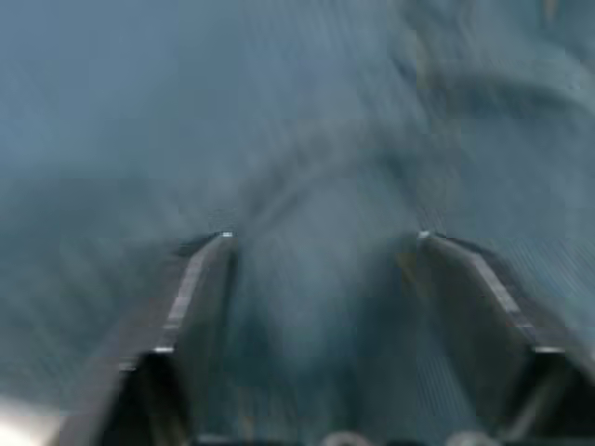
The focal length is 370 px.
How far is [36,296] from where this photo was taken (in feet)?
0.280

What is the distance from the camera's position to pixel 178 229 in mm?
97

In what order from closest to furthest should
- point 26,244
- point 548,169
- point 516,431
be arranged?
point 516,431 → point 26,244 → point 548,169

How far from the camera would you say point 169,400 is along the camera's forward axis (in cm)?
6.0

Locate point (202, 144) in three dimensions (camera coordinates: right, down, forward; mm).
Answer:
(-26, -21, 102)

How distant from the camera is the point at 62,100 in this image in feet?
0.367

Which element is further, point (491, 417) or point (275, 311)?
point (275, 311)

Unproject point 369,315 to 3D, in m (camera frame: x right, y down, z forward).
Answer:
(0.020, 0.025, 0.099)

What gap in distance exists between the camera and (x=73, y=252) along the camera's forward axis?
0.090 meters

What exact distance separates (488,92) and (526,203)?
0.041 m

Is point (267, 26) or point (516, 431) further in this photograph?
point (267, 26)

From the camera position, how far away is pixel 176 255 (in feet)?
0.260

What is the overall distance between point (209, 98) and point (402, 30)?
0.073 m

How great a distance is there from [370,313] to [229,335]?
0.124 ft

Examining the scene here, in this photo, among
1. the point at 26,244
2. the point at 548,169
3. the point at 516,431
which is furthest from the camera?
the point at 548,169

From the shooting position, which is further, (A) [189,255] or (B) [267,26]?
(B) [267,26]

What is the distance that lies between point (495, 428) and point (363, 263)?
0.048 metres

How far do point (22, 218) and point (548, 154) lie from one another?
0.160m

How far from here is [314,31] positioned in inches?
4.91

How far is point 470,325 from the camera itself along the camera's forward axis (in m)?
0.073

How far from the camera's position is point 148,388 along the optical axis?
58 millimetres

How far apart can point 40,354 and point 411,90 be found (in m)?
0.123

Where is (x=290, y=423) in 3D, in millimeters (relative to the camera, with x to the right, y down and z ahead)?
(-1, 50, 90)
